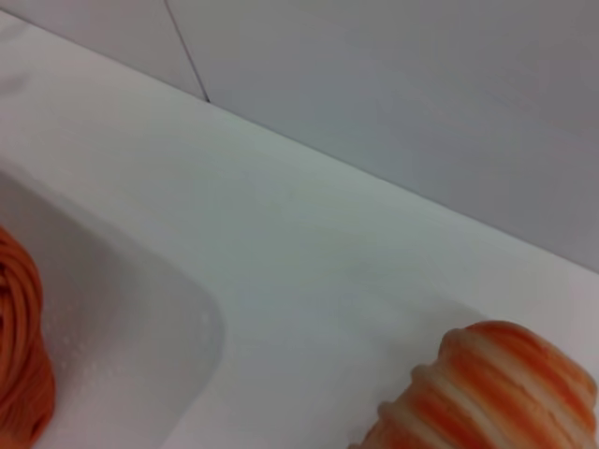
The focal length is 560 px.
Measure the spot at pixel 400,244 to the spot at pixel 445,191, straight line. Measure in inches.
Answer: about 1.4 in
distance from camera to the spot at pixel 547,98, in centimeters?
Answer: about 20.3 cm
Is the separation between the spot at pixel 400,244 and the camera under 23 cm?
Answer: nope
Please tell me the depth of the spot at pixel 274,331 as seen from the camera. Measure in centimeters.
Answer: about 28.2 cm
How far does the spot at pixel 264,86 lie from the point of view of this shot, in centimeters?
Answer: about 31.8 cm
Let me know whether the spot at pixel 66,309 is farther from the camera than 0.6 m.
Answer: nope
